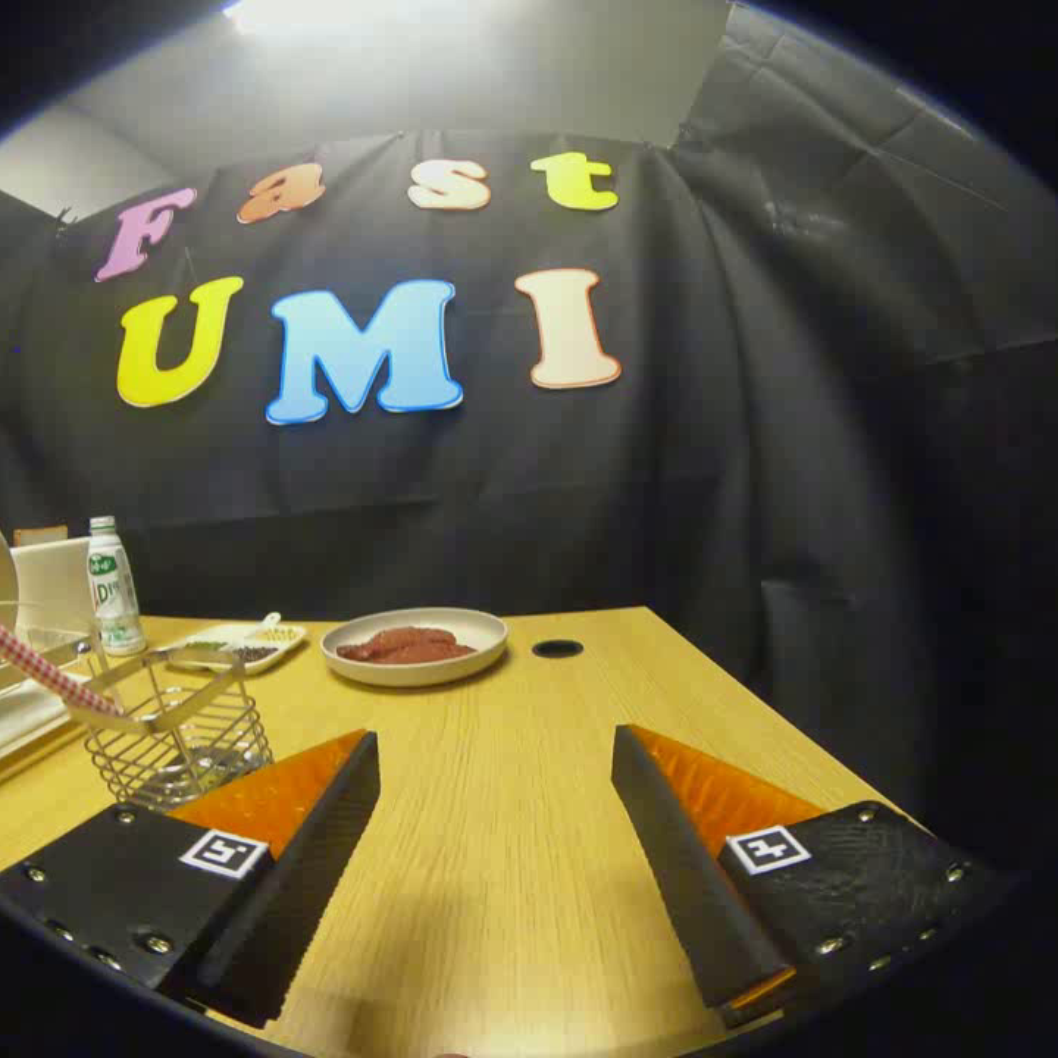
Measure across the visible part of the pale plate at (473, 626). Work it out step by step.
Actual span ≈ 18.0 cm
Edges: (323, 655), (506, 639)
Span in pixels = sqrt((506 - 323)^2 + (655 - 639)^2) = 184 px
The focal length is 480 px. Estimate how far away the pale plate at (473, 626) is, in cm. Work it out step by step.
Distance = focal length * actual span / span in pixels = 480 * 18.0 / 184 = 47.0 cm
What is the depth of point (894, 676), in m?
0.46
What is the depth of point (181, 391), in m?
0.71
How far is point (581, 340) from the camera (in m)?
0.79
